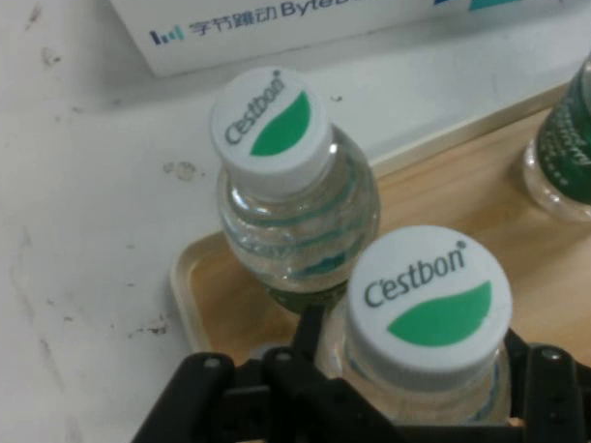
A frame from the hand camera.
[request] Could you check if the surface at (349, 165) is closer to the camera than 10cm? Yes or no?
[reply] No
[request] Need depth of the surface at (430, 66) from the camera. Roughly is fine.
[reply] About 37cm
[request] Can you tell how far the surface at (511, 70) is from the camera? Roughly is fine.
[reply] About 36cm
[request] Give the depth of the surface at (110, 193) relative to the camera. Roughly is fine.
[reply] About 36cm
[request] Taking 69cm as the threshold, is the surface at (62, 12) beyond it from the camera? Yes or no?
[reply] No
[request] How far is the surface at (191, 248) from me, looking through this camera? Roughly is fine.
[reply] About 34cm
